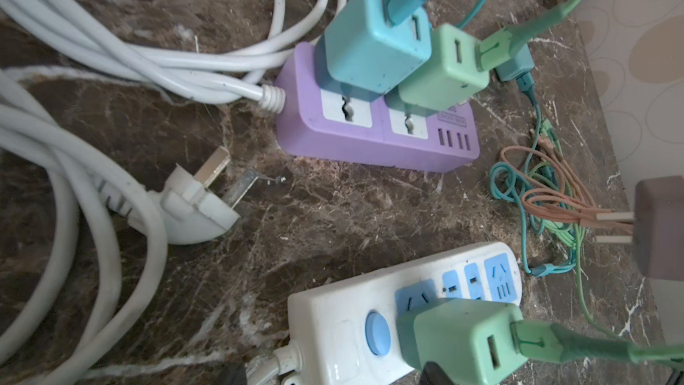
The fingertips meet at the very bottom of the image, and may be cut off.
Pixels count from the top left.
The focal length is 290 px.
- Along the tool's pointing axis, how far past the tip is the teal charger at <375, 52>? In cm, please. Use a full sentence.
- In the gripper's forward direction, the gap from the tips to the teal charger at <375, 52> measures 8.2cm.
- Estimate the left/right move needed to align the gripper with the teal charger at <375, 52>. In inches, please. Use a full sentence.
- The side offset from the fingertips to the teal charger at <375, 52> works out to 0.9in right.
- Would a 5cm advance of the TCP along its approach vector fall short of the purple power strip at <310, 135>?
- yes
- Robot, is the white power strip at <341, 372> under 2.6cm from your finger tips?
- no
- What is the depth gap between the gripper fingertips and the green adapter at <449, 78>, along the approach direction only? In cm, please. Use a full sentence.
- Looking down the gripper's axis, the fingertips are behind the green adapter at <449, 78> by 9.9cm.
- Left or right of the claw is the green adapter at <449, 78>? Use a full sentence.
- The side of the gripper that the green adapter at <449, 78> is on is the right.
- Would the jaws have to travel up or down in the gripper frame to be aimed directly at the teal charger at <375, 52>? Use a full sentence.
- For pointing at the teal charger at <375, 52>, the required vertical shift in the gripper's own frame is up.
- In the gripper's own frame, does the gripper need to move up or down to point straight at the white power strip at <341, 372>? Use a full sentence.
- To aim directly at the white power strip at <341, 372>, the end effector must shift, in its own frame, down.
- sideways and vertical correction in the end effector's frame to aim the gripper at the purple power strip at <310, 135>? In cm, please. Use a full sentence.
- In gripper coordinates, pointing the fingers straight at the purple power strip at <310, 135> calls for a shift of 0.9cm left and 5.6cm up.
